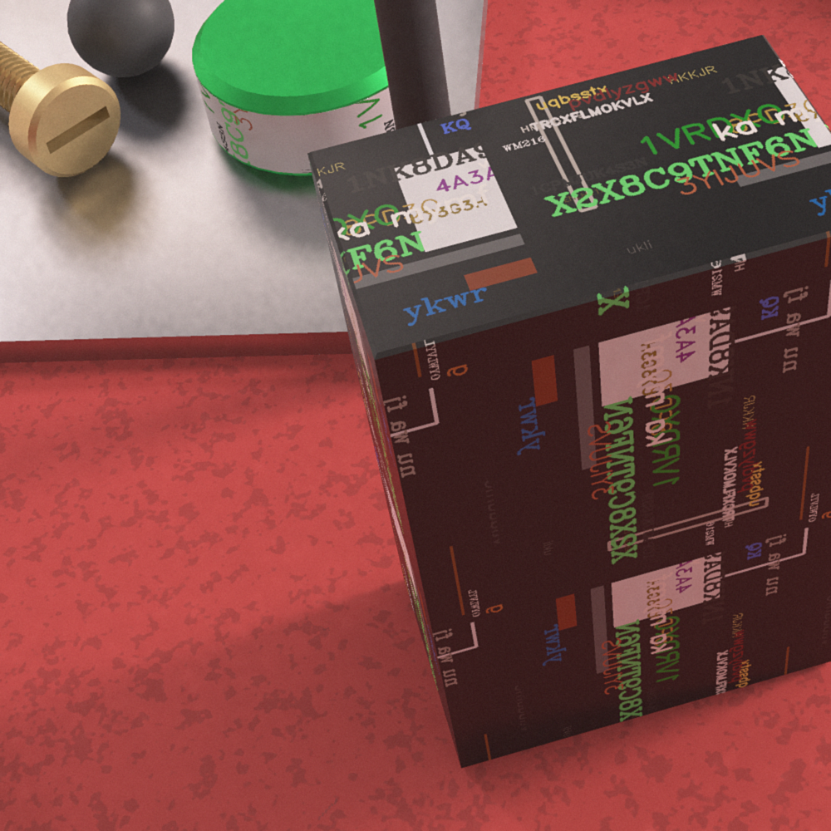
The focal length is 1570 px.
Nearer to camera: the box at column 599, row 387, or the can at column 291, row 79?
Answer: The box
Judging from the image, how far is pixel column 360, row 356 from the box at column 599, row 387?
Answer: 5.8 cm
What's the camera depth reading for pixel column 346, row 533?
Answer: 45.9 cm
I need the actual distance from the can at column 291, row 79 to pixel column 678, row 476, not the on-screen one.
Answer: 25.1 cm
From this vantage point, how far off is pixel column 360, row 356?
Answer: 34.0 cm
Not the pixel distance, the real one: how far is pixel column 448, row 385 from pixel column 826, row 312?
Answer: 7.7 cm
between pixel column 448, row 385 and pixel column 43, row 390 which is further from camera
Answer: Pixel column 43, row 390
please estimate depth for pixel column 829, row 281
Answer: 30.3 cm
